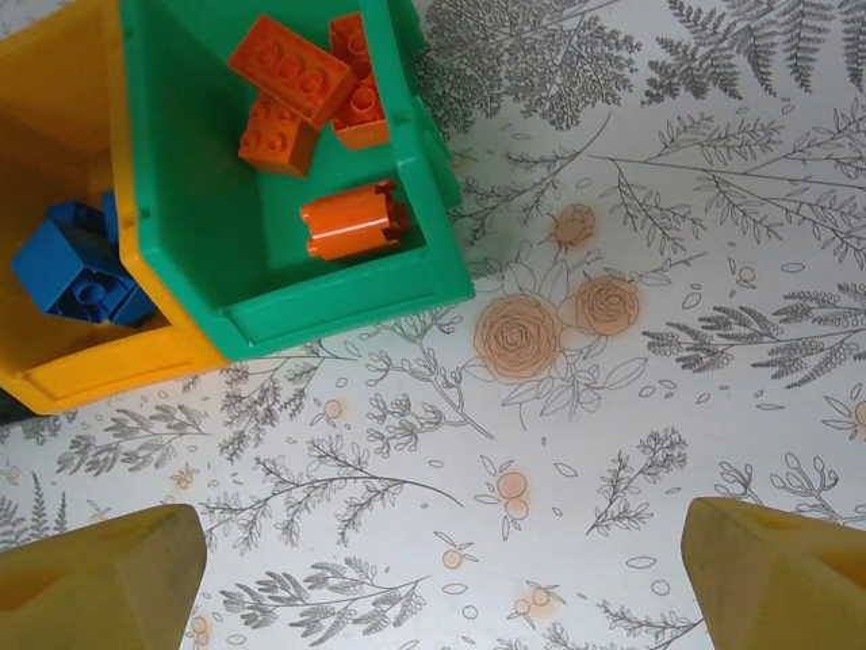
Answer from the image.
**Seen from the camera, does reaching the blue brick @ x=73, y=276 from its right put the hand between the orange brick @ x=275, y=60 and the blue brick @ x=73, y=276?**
yes

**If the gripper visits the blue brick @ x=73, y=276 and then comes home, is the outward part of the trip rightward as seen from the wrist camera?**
no

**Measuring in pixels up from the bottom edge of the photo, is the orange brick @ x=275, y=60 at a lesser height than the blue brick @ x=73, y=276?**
no

